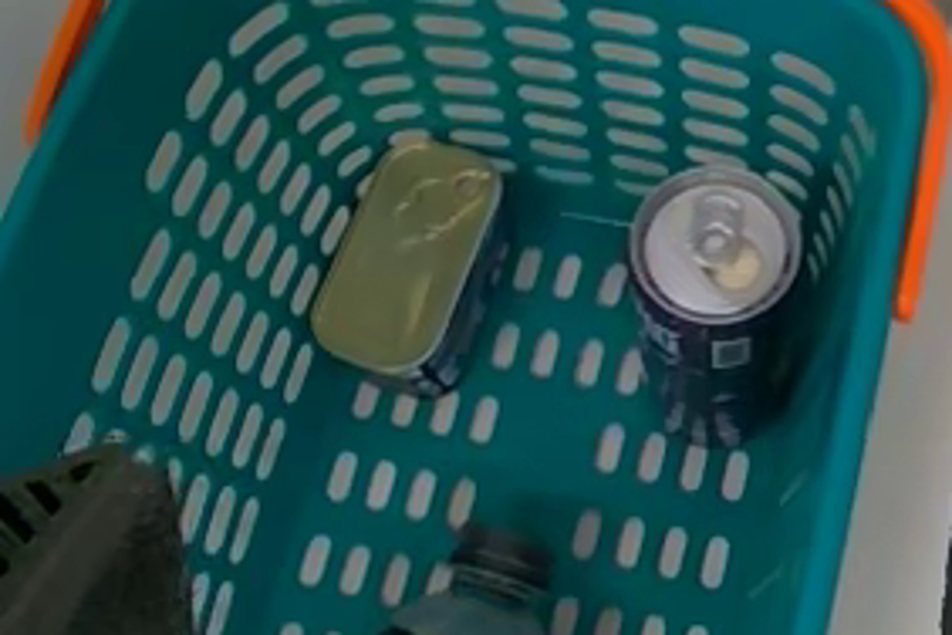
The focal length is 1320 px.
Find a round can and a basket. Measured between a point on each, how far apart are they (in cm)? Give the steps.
Round can: pixel (710, 248), depth ≈ 42.3 cm
Basket: pixel (285, 21), depth ≈ 48.4 cm
Difference in the image plane ≈ 17.8 cm
Depth difference = 48.4 - 42.3 = 6.1 cm
Straight-line distance = √(difference in the image plane² + depth difference²) = √(17.8² + 6.1²) = 18.8 cm
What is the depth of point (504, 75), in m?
0.52
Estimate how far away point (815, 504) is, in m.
0.34
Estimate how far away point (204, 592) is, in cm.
51.0
